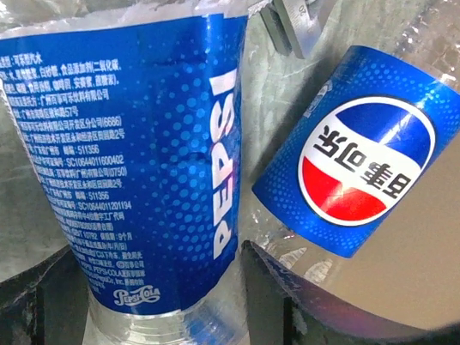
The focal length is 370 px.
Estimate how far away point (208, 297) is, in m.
0.116
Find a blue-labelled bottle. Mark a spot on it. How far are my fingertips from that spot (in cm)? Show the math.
Where the fingertips would meet: at (169, 246), depth: about 14.9 cm
Blue-labelled bottle: at (389, 111), depth: about 14.0 cm
Ahead = object depth - fingertip depth = 14.0 - 14.9 = -0.9 cm
Right of the fingertips: about 8.4 cm
Down from the fingertips: about -5.2 cm
Straight-line distance = sqrt(ahead^2 + right^2 + down^2) = sqrt((-0.9)^2 + 8.4^2 + (-5.2)^2) = 9.9 cm
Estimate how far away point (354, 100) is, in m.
0.146
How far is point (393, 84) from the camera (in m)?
0.138
